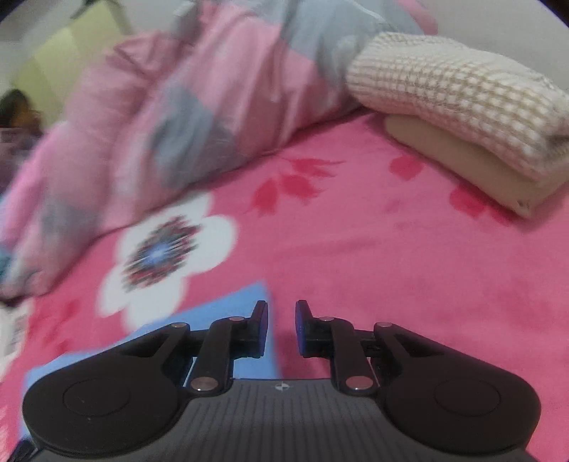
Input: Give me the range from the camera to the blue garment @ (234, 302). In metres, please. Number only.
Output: 0.217
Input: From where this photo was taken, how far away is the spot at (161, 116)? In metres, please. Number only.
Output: 0.339
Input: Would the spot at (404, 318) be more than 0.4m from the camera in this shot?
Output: no
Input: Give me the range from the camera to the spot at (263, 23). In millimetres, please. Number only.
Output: 321
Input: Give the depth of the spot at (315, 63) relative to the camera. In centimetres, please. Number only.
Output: 32.3
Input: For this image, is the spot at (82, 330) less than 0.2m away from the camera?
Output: no
